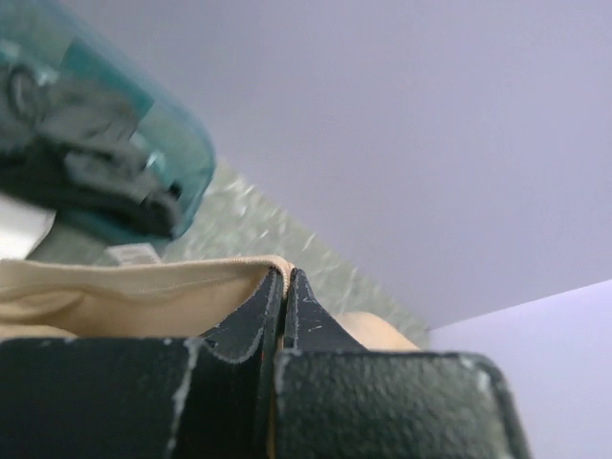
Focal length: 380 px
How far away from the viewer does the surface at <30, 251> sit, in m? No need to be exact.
0.38 metres
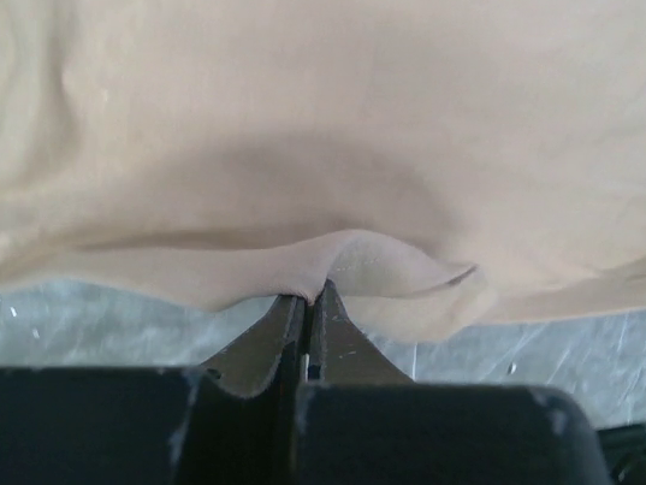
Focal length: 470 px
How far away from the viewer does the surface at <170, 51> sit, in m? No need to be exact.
0.22 metres
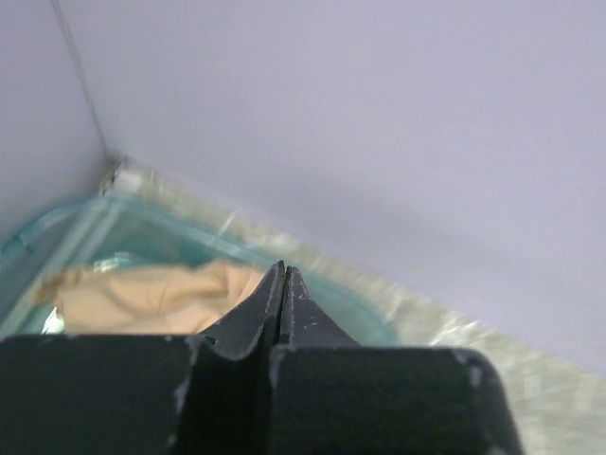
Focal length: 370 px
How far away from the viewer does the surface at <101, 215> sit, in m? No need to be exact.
0.40 metres
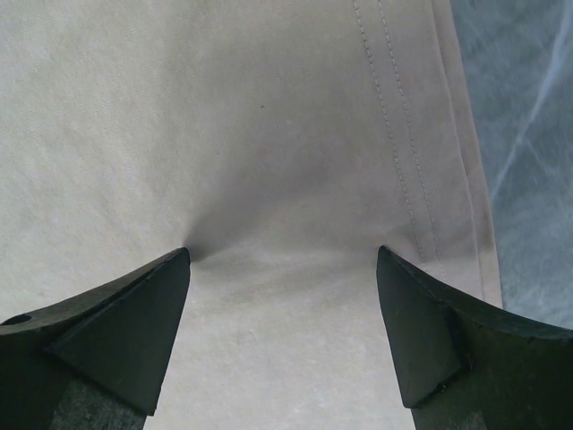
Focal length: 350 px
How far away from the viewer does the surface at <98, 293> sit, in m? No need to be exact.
0.09 metres
